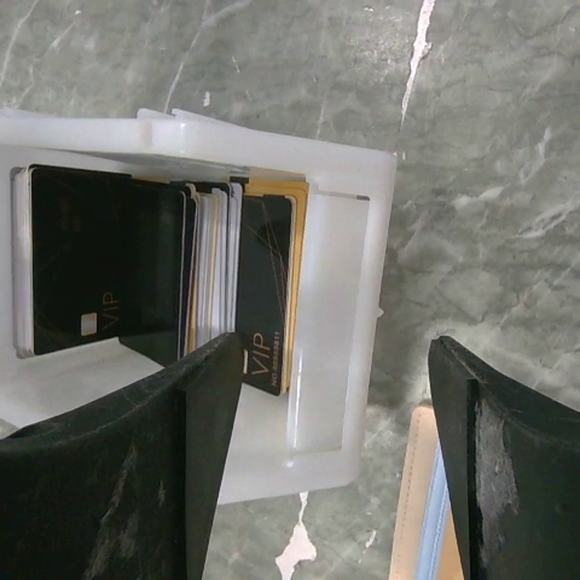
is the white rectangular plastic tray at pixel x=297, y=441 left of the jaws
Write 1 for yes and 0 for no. 1
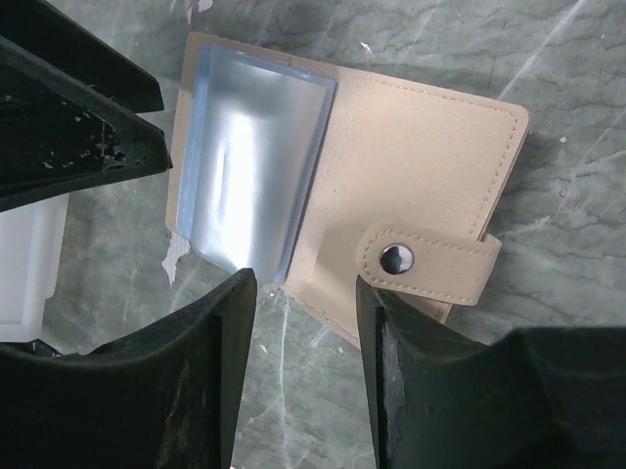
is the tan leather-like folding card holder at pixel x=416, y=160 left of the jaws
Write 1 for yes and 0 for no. 0
